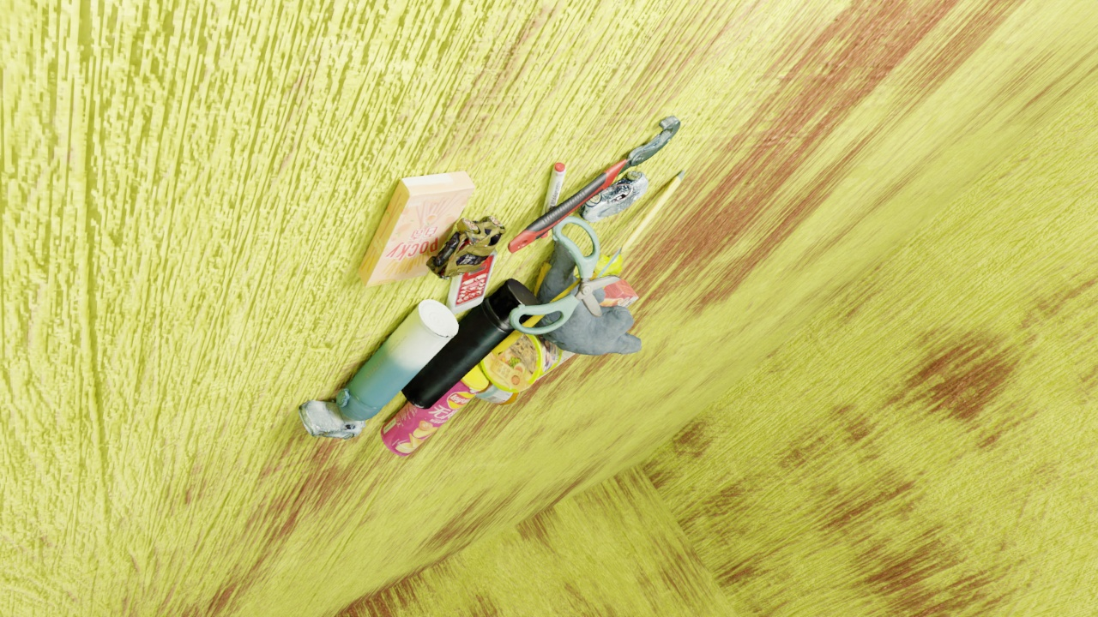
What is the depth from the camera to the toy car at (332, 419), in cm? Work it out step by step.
Opposite edges: (299, 415), (365, 422)
True size across the line of sight ≈ 9.7 cm
Size in pixels = √((365 − 299)² + (422 − 415)²) = 66 px
Focal length ≈ 790 px
Depth = focal length × true size ÷ size in pixels = 790 × 9.7 ÷ 66 = 116.1 cm
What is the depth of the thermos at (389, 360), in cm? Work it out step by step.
Opposite edges: (448, 308), (343, 416)
True size across the line of sight ≈ 20.8 cm
Size in pixels = √((448 − 343)² + (416 − 308)²) = 151 px
Depth = focal length × true size ÷ size in pixels = 790 × 20.8 ÷ 151 = 108.8 cm
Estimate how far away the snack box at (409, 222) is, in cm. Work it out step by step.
Opposite edges: (465, 172), (366, 286)
True size across the line of sight ≈ 16.5 cm
Size in pixels = √((465 − 366)² + (286 − 172)²) = 151 px
Depth = focal length × true size ÷ size in pixels = 790 × 16.5 ÷ 151 = 86.3 cm
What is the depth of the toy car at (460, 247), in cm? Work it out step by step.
Opposite edges: (490, 216), (444, 278)
True size across the line of sight ≈ 9.1 cm
Size in pixels = √((490 − 444)² + (278 − 216)²) = 77 px
Depth = focal length × true size ÷ size in pixels = 790 × 9.1 ÷ 77 = 93.4 cm
